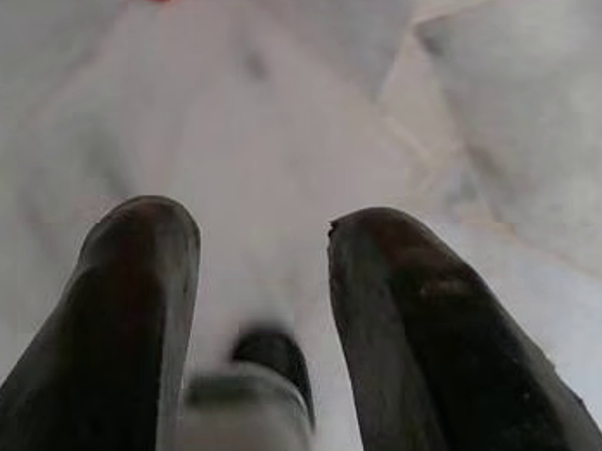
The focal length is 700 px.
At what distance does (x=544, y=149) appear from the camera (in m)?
0.657

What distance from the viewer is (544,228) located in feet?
2.155

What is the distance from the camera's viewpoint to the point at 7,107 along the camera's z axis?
2.083 feet

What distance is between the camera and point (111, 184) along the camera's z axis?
637 mm

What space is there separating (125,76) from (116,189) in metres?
0.106

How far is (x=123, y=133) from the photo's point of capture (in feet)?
2.092

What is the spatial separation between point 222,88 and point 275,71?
5.2 cm

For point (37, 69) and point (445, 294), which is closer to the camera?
point (445, 294)

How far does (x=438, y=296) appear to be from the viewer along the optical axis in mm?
73

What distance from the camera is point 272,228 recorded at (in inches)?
25.30

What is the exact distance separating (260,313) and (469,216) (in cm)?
21.0

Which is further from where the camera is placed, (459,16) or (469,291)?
(459,16)

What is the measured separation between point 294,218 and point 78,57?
0.835 ft

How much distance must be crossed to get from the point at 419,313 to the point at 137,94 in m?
0.606

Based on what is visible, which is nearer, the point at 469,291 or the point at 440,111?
the point at 469,291

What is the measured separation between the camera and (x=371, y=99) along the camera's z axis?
0.650 metres

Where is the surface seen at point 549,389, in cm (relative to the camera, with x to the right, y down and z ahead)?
(2.2, 1.5, 6.6)

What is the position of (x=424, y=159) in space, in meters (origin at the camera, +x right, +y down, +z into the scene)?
(0.111, -0.061, 0.652)

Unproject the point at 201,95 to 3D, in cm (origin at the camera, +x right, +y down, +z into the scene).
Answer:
(-9.4, -12.1, 64.1)

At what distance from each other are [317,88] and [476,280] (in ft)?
1.917

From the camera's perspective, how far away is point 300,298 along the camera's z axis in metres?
0.643
